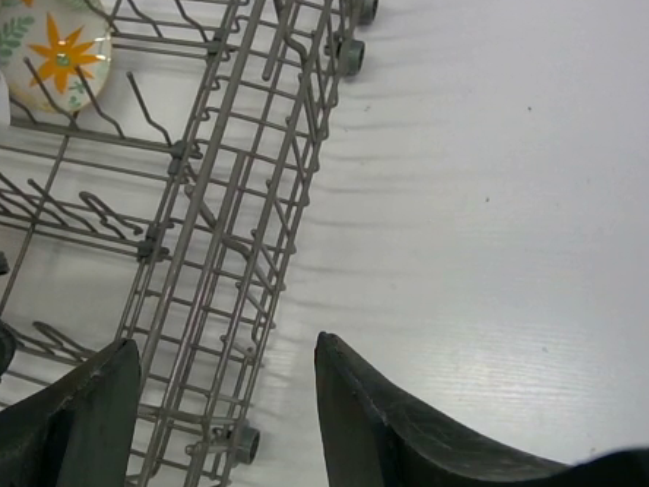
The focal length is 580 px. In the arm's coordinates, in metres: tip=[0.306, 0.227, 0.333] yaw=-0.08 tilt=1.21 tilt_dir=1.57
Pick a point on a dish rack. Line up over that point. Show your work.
Dish rack: at (148, 208)
Spot straight below the gripper: (328, 430)
Error right in the image ≈ -0.136 m
Error up in the image ≈ 0.181 m
Image right, in the arm's axes = (cos(yaw), sin(yaw)) = (cos(-0.08), sin(-0.08)) = (0.997, -0.080)
Image up, in the arm's axes = (-sin(yaw), cos(yaw)) = (0.080, 0.997)
Move = error right · image right + error up · image up = -0.136 · (0.997, -0.080) + 0.181 · (0.080, 0.997) = (-0.121, 0.191) m
New position = tip + move = (0.306, 0.227) + (-0.121, 0.191) = (0.185, 0.418) m
Distance to move = √((-0.121)² + 0.191²) = 0.226 m
Lined up before the move (within 0.02 m)? 0.226 ≥ 0.02, so no
